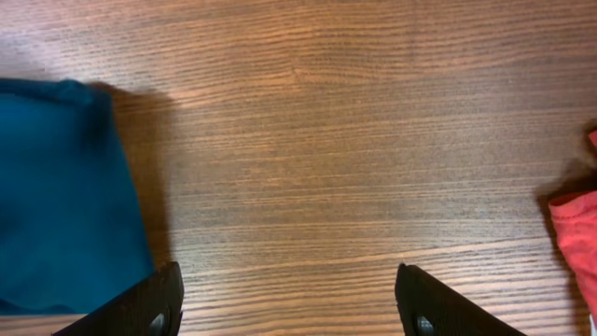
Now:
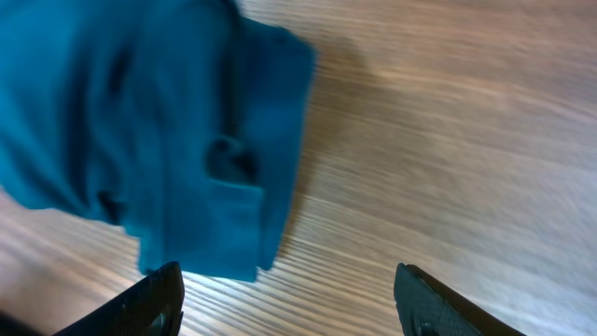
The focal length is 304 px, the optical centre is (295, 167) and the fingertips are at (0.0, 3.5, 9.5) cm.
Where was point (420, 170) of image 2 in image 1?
[257, 167]
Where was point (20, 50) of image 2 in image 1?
out of view
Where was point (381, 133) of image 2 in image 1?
[209, 148]
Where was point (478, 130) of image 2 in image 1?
[286, 116]
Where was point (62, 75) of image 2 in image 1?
out of view
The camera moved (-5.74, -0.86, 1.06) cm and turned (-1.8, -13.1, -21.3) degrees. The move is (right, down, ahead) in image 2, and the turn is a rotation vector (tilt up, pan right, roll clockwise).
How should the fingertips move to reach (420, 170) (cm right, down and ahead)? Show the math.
Same point in image 1: (257, 167)
Lens distortion: small
Corrected for the turn = (257, 167) rotated by (1.8, 13.1, 21.3) degrees = (330, 157)
Disparity in x = 330 - 420 = -90 px
Pixels from centre = 330 - 295 = 35 px
Depth = (focal length * move right - pixels from centre * move ahead) / disparity = (304 * (-5.74) - 35 * 1.06) / (-90) = (-1744.96 - 37.1) / (-90) = -1782.06 / (-90) = 19.8 cm
Right of the camera = (x - centre x) * depth / focal length = (420 - 295) * 19.8 / 304 = 8.1 cm
Down from the camera = (y - centre y) * depth / focal length = (170 - 167) * 19.8 / 304 = 0.2 cm
Offset = (right, down, depth) - fingertips = (8.1, 0.2, 19.8) - (0.0, 3.5, 9.5) = (8.1, -3.3, 10.3) cm
Between the fingers? no
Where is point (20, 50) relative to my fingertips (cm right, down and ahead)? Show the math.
Same point in image 1: out of view, so can't triangulate
Estimated depth ~ 17.5 cm
Right of the camera ~ -16.1 cm
Down from the camera ~ -6.8 cm
Offset = (right, down, depth) - fingertips = (-16.1, -6.8, 17.5) - (0.0, 3.5, 9.5) = (-16.1, -10.3, 8.0) cm
Between the fingers? no
